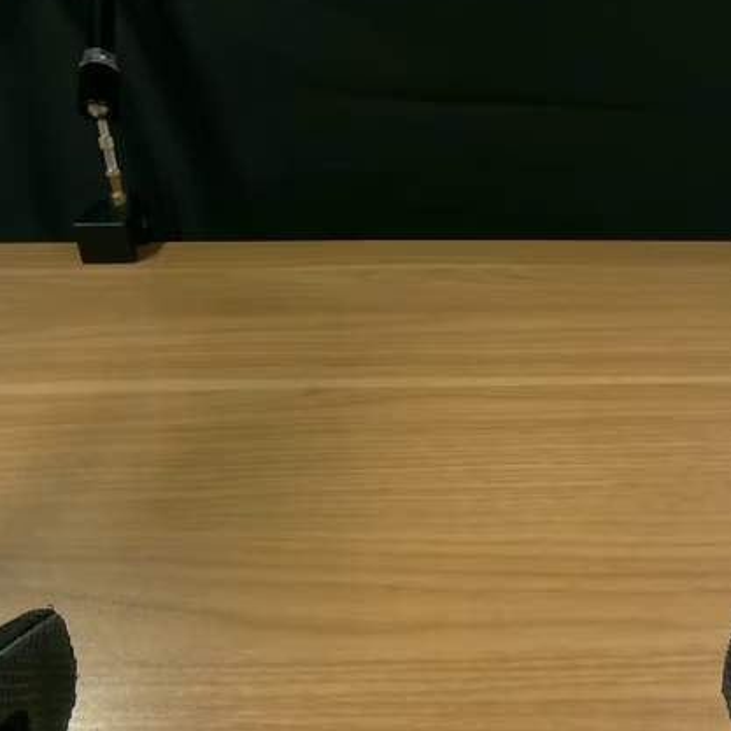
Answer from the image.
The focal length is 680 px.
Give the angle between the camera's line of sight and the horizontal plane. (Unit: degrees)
32
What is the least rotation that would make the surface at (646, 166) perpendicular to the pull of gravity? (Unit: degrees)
88
